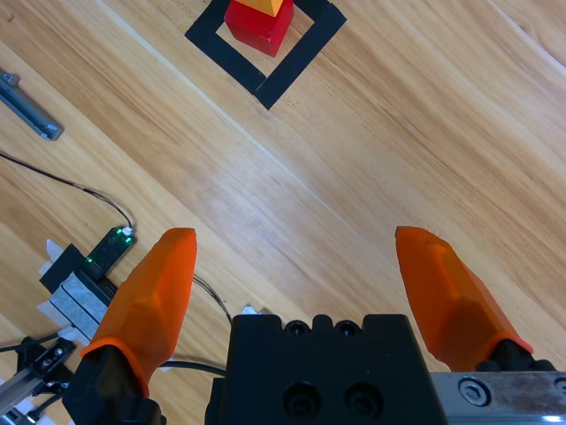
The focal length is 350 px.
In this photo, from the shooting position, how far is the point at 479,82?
0.295m

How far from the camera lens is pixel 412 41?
11.62 inches

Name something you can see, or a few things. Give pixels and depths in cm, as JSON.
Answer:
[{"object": "green light", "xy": [128, 240], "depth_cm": 33.2}, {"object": "metal bar", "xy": [26, 106], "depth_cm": 31.8}, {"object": "red cube", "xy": [258, 27], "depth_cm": 26.5}]

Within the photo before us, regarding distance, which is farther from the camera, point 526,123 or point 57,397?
point 57,397

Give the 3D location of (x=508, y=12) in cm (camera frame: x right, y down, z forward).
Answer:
(18.8, -17.2, 28.6)

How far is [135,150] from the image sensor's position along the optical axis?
329 millimetres

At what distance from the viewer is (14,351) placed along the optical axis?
36.8cm

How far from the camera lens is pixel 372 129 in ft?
1.012

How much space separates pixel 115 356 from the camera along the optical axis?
0.277ft

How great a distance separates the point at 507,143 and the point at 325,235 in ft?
0.584

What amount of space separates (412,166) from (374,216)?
56 millimetres

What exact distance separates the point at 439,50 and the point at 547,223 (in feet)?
0.595

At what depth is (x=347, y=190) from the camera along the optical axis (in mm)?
318

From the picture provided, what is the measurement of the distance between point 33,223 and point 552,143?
1.621ft

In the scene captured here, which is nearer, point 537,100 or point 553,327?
point 537,100

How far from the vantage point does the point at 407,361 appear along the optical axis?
0.238 feet

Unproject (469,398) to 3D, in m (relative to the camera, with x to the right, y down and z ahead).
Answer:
(0.040, 0.038, 0.073)

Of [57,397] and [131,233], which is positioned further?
[57,397]
